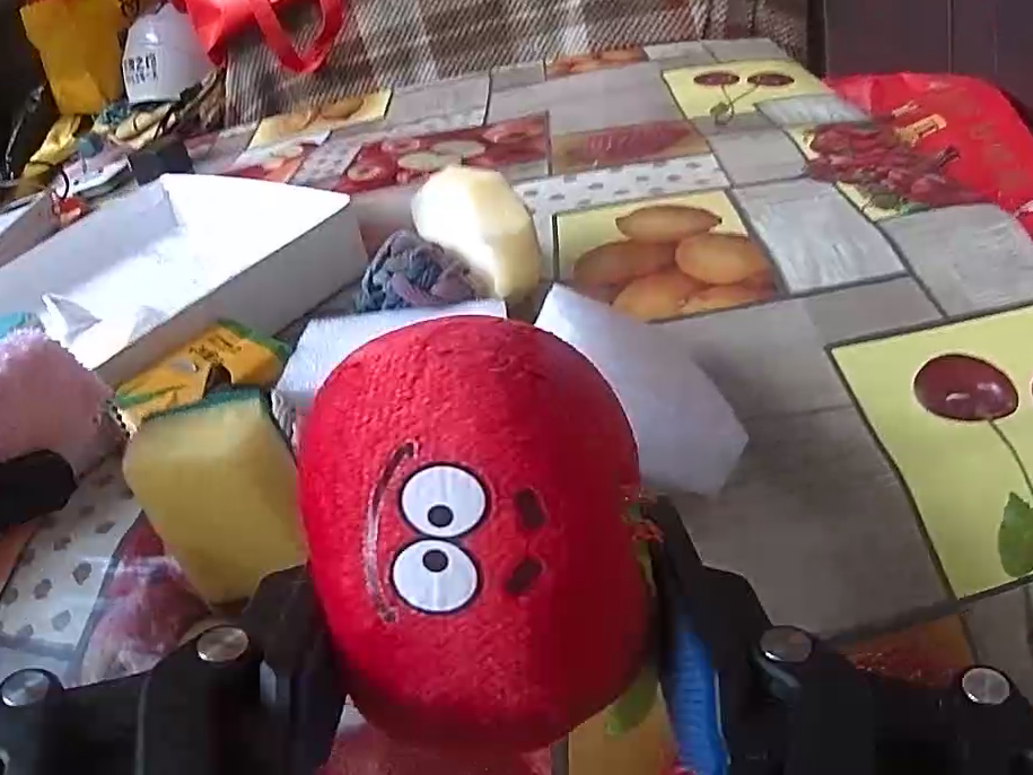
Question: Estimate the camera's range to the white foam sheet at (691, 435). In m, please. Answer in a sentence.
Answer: The range from the camera to the white foam sheet at (691, 435) is 0.166 m.

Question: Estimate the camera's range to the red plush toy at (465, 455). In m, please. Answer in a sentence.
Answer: The range from the camera to the red plush toy at (465, 455) is 0.083 m.

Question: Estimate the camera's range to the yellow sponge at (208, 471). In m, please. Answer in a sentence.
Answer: The range from the camera to the yellow sponge at (208, 471) is 0.167 m.

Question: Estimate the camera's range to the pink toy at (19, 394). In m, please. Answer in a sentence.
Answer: The range from the camera to the pink toy at (19, 394) is 0.159 m.

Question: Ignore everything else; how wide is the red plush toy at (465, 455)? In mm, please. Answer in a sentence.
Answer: The estimated width of the red plush toy at (465, 455) is 43 mm.

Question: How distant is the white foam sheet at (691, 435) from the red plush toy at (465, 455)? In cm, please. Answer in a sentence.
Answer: Measured in 3D, the distance from the red plush toy at (465, 455) to the white foam sheet at (691, 435) is 9.8 cm.

